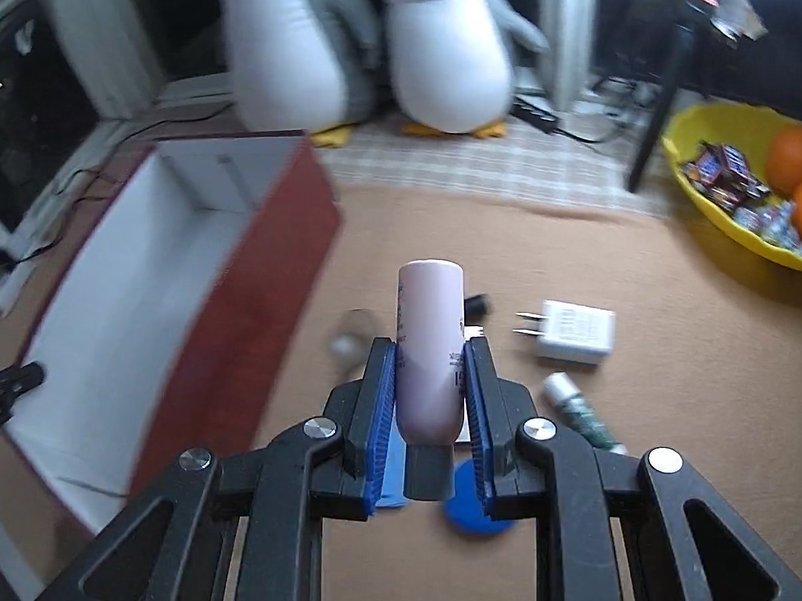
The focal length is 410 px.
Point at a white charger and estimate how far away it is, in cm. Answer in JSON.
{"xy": [569, 332], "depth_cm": 25.6}
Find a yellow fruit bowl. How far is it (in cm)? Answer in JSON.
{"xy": [748, 127], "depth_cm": 34.1}
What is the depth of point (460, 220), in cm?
35.5
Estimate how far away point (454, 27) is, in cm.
33.3
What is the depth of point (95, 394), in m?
0.274
